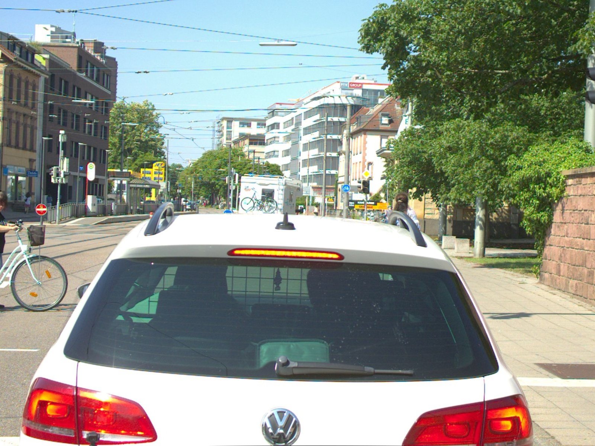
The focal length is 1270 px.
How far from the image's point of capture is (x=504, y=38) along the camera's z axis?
2669 centimetres

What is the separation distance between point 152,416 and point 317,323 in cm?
54

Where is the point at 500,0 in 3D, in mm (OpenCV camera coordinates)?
(4013, -4353, 25086)

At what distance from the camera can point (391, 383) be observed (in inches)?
144

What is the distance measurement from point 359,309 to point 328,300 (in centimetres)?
12

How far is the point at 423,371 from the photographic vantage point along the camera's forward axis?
3.69 m

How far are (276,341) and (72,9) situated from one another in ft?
80.0

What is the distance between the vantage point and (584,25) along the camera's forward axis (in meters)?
26.4

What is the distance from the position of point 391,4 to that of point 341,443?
25100 millimetres

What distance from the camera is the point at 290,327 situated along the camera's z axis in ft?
12.2

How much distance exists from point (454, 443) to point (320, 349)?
1.55ft

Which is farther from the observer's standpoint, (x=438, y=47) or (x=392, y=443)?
(x=438, y=47)

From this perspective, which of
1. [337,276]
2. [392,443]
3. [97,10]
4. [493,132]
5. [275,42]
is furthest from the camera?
[275,42]

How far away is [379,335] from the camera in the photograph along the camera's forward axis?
3785 mm

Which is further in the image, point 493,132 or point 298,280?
point 493,132

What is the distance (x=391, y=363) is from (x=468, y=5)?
2167 centimetres

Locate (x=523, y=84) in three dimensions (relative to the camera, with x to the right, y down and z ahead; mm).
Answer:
(5080, -3089, 28585)

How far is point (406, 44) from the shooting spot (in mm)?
27484

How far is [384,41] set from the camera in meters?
27.8

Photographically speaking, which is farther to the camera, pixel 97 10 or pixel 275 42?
pixel 275 42

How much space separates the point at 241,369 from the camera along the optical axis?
3.59 m

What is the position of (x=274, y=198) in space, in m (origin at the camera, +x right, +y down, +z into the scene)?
(-1.15, -1.21, 63.23)

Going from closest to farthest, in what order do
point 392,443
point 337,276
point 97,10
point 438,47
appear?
1. point 392,443
2. point 337,276
3. point 438,47
4. point 97,10
